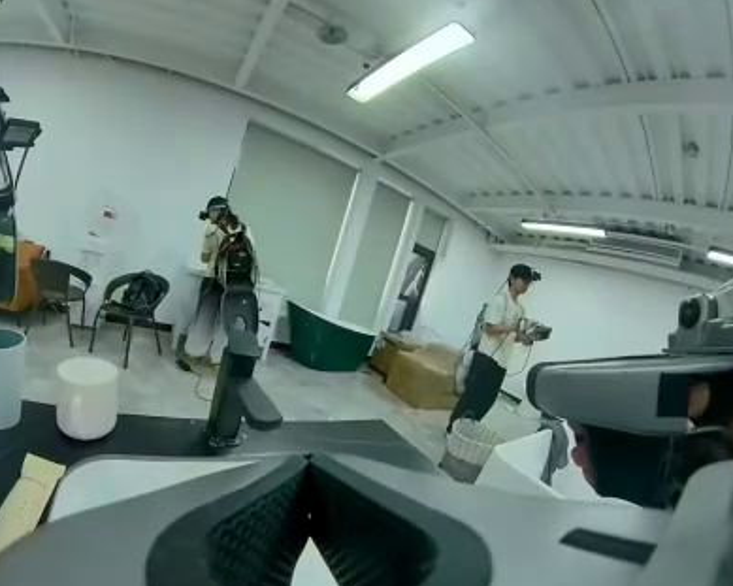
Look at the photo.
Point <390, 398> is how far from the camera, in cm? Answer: 302.0 cm.
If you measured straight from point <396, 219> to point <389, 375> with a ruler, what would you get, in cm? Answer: I get 226.1 cm.
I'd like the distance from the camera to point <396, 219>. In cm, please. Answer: The depth is 426.5 cm.
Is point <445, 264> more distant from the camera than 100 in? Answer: Yes.
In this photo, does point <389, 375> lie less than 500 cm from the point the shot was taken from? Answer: Yes.
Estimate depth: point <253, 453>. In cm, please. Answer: 38.2 cm.
